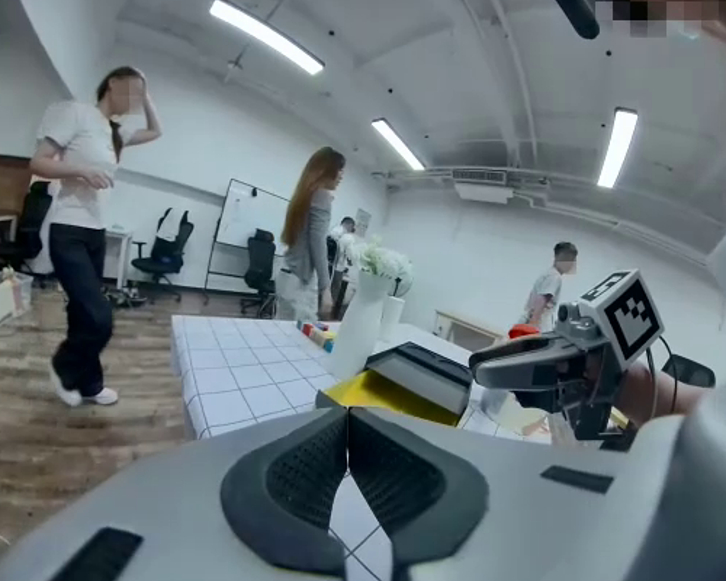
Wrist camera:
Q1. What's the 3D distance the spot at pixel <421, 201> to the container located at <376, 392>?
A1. 4.77 m

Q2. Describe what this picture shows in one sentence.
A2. A wide-angle view over a gripper shows a table with a grid-patterned cover, a white vase of flowers and a yellow and grey box, with several people in a white-walled room behind it.

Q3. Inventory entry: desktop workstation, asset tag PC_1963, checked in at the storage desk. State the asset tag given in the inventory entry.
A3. PC_1963

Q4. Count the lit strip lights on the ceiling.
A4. Three.

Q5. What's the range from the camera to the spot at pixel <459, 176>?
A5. 3.39 m

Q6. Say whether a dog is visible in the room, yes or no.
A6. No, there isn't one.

